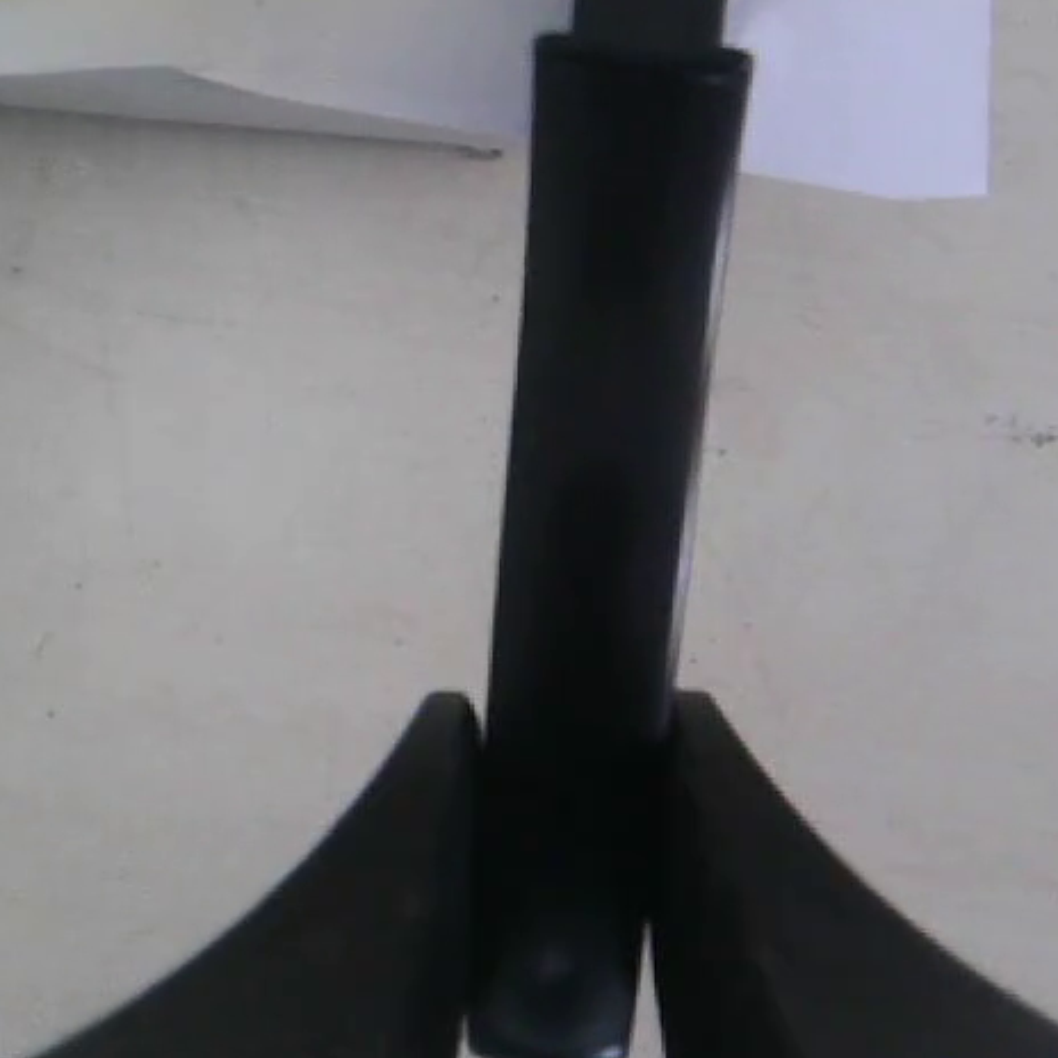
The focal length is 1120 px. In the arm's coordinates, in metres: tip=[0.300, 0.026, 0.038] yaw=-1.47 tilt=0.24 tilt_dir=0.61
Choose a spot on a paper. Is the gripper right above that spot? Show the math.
Paper: at (831, 90)
Going straight down, the gripper lands at: (564, 779)
Gap right in the picture ≈ 0.028 m
Gap up in the picture ≈ 0.076 m
Picture right, in the arm's axes = (cos(yaw), sin(yaw)) = (cos(-1.47), sin(-1.47)) = (0.101, -0.995)
Picture up, in the arm's axes = (-sin(yaw), cos(yaw)) = (0.995, 0.101)
Move = gap right · picture right + gap up · picture up = 0.028 · (0.101, -0.995) + 0.076 · (0.995, 0.101) = (0.078, -0.020) m
Target = tip + move = (0.300, 0.026) + (0.078, -0.020) = (0.378, 0.006) m
Length of the move = √(0.078² + (-0.020)²) = 0.081 m
Lined up (within 0.02 m)? 0.081 ≥ 0.02, so no
